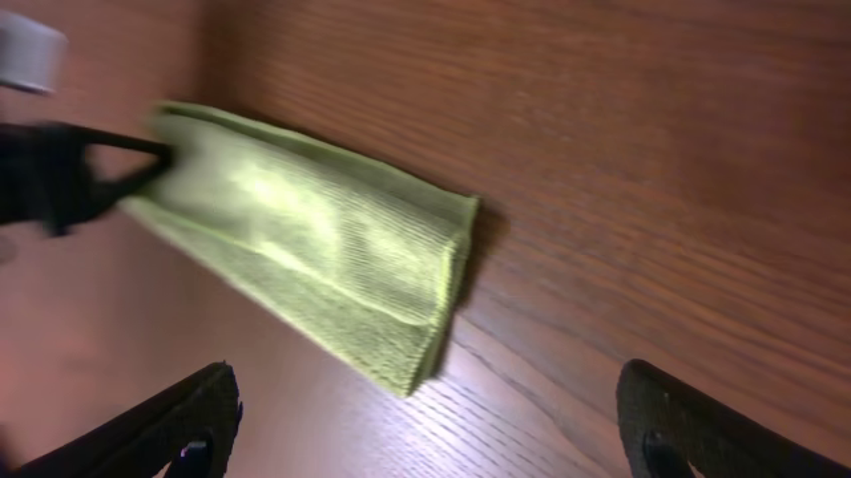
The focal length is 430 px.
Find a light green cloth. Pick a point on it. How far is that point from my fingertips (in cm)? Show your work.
Where the fingertips would meet: pixel (420, 395), depth: about 9.5 cm
Light green cloth: pixel (326, 233), depth: about 25.9 cm
Forward = object depth - fingertip depth = 25.9 - 9.5 = 16.4 cm
Right of the fingertips: about -5.7 cm
Down from the fingertips: about -3.7 cm
Straight-line distance = sqrt(forward^2 + right^2 + down^2) = sqrt(16.4^2 + (-5.7)^2 + (-3.7)^2) = 17.8 cm
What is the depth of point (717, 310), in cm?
17.4
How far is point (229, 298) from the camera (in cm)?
32.2
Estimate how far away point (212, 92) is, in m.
0.34
